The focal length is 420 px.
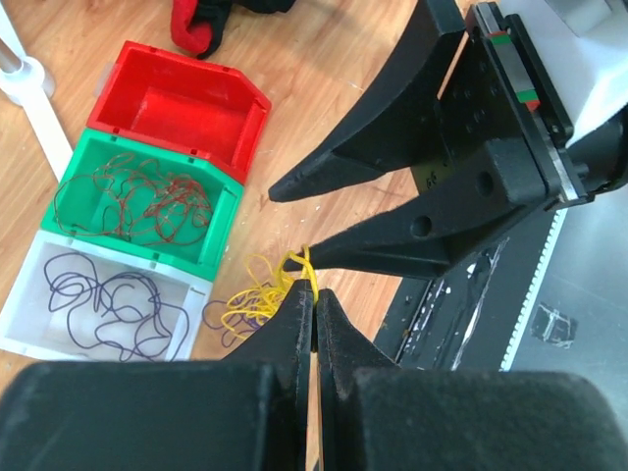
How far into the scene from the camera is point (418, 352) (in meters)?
0.517

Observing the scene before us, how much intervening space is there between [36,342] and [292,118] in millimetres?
397

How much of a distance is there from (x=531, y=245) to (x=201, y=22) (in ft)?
1.725

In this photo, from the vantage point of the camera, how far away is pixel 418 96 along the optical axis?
0.167 metres

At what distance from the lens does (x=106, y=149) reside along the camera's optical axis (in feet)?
1.555

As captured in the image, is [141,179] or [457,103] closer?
[457,103]

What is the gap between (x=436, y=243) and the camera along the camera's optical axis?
189 mm

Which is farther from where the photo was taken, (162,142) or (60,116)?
(60,116)

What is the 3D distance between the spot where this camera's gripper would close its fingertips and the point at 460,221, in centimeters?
5.5

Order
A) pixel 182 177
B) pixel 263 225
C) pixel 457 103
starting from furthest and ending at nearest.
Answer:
pixel 263 225, pixel 182 177, pixel 457 103

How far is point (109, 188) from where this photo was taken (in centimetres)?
50.8

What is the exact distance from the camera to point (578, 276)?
55.9 cm

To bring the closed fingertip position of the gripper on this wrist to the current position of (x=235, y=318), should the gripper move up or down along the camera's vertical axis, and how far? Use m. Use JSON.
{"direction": "down", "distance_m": 0.079}

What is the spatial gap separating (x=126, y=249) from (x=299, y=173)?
30.0cm

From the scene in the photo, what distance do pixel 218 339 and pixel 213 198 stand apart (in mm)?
170

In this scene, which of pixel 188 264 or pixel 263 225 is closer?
pixel 188 264

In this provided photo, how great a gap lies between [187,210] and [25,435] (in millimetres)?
514

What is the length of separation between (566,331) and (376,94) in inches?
19.88

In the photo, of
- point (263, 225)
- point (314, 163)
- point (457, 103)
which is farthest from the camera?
point (263, 225)

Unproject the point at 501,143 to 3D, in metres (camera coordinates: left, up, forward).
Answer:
(-0.056, 0.027, 0.126)

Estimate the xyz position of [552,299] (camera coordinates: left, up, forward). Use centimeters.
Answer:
(-31.2, -8.4, 54.7)

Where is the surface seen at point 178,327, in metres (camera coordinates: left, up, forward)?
(0.146, -0.098, 0.453)

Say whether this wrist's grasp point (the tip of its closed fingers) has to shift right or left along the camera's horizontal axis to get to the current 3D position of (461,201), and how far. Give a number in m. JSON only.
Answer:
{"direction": "right", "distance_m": 0.049}

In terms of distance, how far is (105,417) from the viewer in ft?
0.104

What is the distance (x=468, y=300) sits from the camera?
538mm

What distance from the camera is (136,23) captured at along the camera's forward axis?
23.40 inches

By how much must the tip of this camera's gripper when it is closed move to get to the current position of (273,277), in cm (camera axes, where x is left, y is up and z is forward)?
(5.0, -3.1, 37.4)
